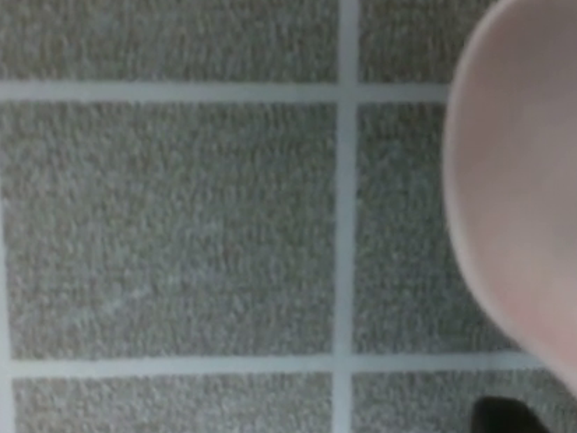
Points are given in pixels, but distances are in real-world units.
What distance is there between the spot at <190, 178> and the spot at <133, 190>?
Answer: around 0.008 meters
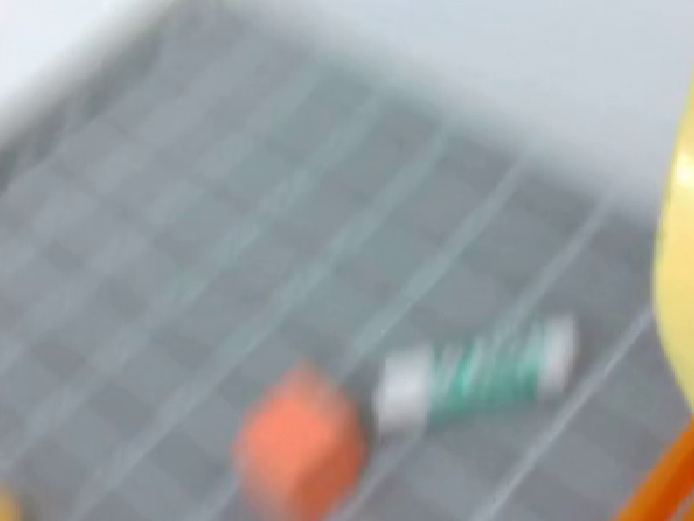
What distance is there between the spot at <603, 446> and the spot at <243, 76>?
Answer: around 0.314 meters
